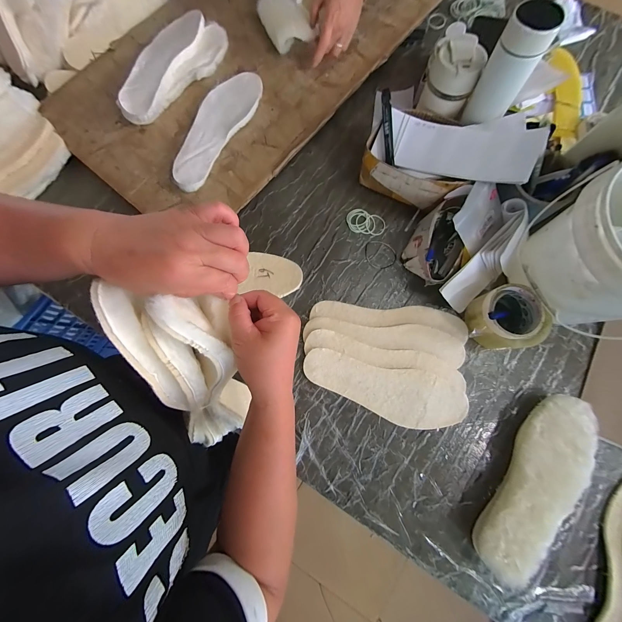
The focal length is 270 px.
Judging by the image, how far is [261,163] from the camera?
0.548 meters

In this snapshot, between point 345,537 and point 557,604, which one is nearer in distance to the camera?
point 557,604

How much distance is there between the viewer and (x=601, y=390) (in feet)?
1.611

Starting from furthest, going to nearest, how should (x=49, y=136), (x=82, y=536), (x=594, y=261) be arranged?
1. (x=49, y=136)
2. (x=594, y=261)
3. (x=82, y=536)

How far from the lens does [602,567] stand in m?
0.387

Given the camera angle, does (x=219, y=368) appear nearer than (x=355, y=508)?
Yes

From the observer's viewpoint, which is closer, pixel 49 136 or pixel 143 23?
pixel 49 136

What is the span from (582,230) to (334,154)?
44.6 cm

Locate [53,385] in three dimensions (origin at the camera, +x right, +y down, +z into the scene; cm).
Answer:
(-20.9, 6.1, 21.7)

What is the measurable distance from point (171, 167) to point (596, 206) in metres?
0.671

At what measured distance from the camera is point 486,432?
17.45 inches

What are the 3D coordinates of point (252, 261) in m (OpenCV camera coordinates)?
(-0.109, -0.091, 0.498)

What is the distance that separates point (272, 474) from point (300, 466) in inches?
8.06

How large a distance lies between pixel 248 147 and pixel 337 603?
60.34 inches

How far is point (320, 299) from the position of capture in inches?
19.90

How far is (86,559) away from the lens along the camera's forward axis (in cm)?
17.1

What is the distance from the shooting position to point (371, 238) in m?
0.531

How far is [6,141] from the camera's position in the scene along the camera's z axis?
478 millimetres

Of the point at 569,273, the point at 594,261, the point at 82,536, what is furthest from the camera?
the point at 569,273

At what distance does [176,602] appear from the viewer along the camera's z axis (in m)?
0.204

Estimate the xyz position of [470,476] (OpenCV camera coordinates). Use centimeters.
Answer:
(25.9, 26.7, 43.3)

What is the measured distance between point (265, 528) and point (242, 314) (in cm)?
20.5

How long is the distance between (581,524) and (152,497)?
1.984 ft
